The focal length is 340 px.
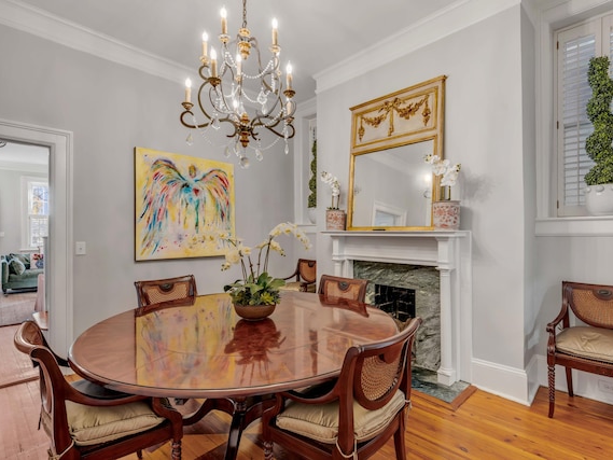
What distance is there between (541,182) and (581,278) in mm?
783

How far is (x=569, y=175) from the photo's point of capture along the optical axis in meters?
2.62

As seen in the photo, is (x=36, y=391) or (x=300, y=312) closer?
(x=300, y=312)

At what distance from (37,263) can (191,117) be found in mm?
6112

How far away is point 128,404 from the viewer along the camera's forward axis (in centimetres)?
138

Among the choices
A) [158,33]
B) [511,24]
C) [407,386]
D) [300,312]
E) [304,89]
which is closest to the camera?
[407,386]

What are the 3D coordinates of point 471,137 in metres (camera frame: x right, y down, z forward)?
(1.31, -0.73, 2.64)

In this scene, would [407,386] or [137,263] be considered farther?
[137,263]

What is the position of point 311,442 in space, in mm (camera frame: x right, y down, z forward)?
(22, 820, 1305)

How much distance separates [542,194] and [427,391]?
1.80m

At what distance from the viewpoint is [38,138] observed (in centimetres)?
279

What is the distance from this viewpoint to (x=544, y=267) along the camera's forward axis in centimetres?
264

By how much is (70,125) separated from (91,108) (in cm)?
24

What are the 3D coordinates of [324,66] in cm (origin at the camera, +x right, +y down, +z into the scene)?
(20, -176, 363)

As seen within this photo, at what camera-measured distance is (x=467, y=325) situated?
8.72 feet

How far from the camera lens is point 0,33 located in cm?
265

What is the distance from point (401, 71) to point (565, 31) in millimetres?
1278

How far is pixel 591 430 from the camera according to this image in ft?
6.69

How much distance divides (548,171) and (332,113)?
2142mm

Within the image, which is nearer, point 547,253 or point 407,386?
point 407,386

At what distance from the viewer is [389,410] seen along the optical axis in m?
1.41

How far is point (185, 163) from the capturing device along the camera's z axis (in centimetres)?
361

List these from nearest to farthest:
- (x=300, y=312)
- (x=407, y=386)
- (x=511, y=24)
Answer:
(x=407, y=386) → (x=300, y=312) → (x=511, y=24)
